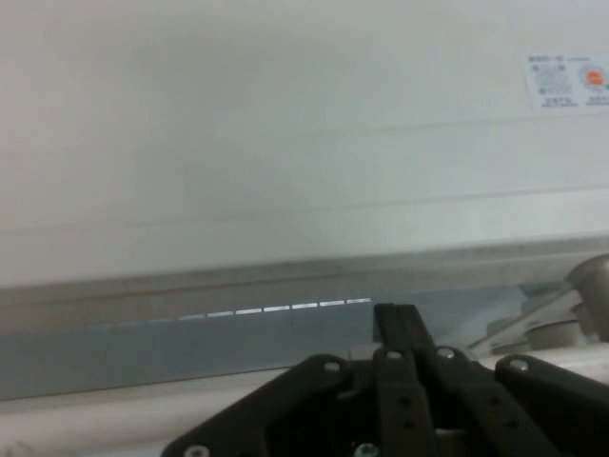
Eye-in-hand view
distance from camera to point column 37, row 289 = 21.2 cm
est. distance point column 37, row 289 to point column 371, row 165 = 13.6 cm
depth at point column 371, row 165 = 23.8 cm
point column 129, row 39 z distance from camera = 24.5 cm
